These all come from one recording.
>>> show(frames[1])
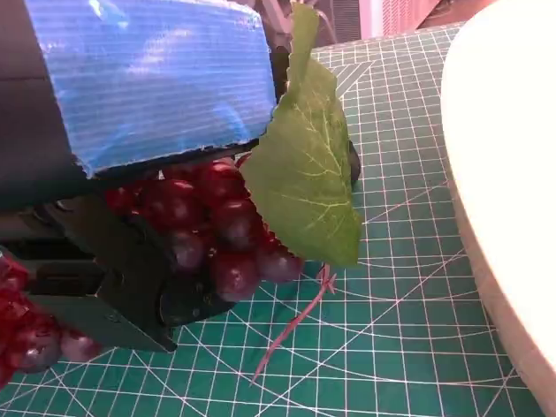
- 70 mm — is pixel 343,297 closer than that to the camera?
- No.
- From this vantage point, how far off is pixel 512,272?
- 74 mm.
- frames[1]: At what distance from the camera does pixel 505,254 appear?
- 77 mm.
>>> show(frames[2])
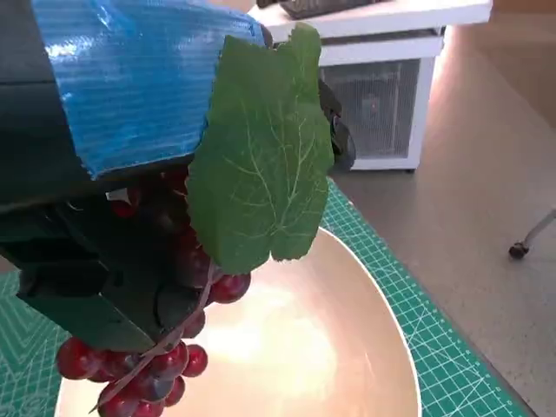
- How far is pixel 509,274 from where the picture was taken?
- 1250 mm.
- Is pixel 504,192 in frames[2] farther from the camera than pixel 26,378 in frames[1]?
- Yes.
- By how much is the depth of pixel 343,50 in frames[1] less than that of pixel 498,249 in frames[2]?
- 1044 mm.
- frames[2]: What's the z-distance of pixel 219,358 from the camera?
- 283 mm.
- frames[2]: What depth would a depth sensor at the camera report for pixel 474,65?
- 2740 mm.
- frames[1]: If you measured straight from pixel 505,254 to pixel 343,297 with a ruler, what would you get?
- 68 mm.
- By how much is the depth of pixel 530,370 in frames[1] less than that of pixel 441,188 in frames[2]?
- 1594 mm.
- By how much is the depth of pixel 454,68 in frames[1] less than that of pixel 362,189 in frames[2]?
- 1609 mm.
